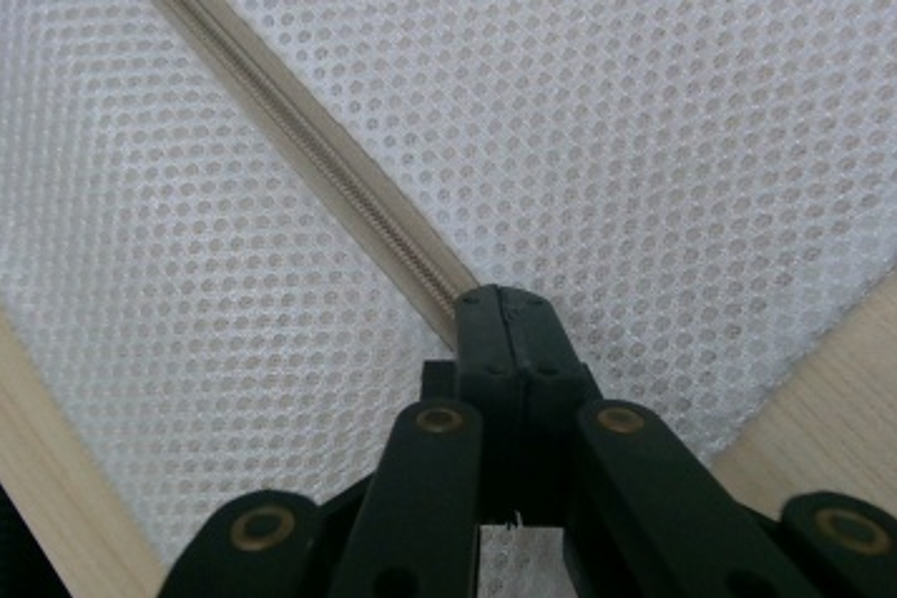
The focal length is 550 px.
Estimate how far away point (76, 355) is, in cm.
13.2
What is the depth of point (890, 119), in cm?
10.4
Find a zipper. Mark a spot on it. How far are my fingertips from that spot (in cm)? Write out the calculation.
Where the fingertips would meet: pixel (494, 333), depth ≈ 11.2 cm
Zipper: pixel (320, 152), depth ≈ 12.5 cm
Forward = object depth - fingertip depth = 12.5 - 11.2 = 1.3 cm
Right of the fingertips ≈ -3.9 cm
Down from the fingertips ≈ -4.1 cm
Total distance = sqrt(forward^2 + right^2 + down^2) = sqrt(1.3^2 + (-3.9)^2 + (-4.1)^2) = 5.8 cm
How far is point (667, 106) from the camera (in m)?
0.113
